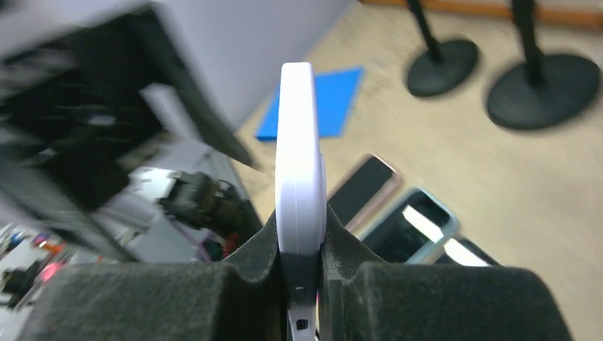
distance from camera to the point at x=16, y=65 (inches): 6.8
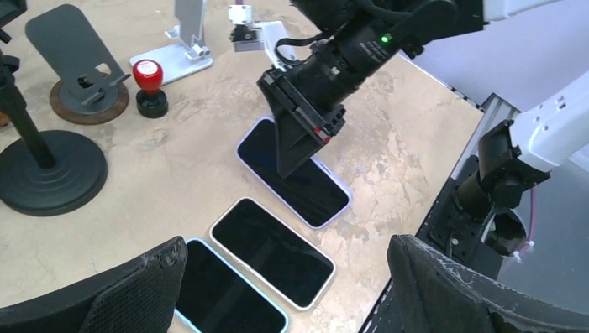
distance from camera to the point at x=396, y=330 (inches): 16.4
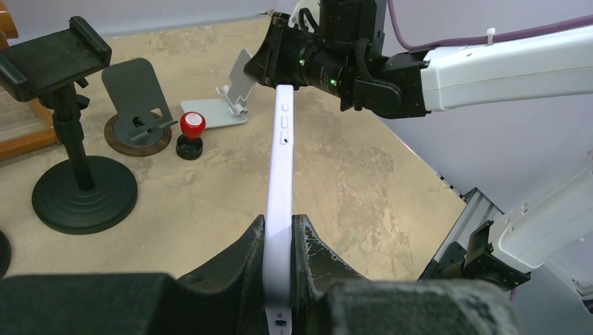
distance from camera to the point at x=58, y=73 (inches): 8.8
